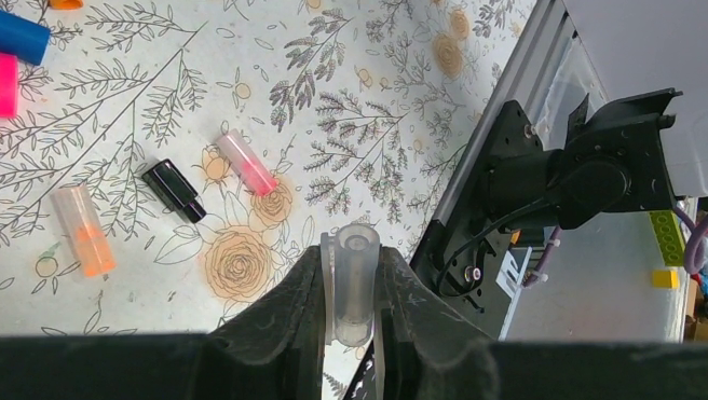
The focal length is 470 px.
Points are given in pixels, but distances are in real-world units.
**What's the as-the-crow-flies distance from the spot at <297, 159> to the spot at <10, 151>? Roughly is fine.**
0.14 meters.

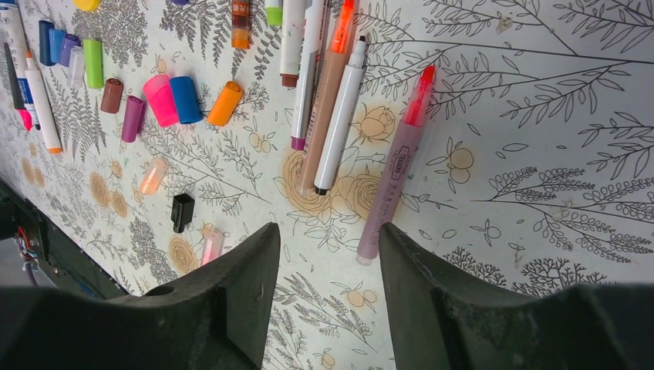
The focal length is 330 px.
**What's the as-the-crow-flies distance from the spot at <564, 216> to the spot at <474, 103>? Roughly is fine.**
0.06 meters.

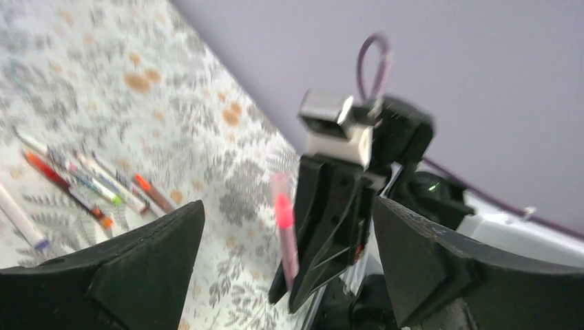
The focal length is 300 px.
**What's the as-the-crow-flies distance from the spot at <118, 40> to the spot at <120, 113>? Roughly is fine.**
0.16 meters.

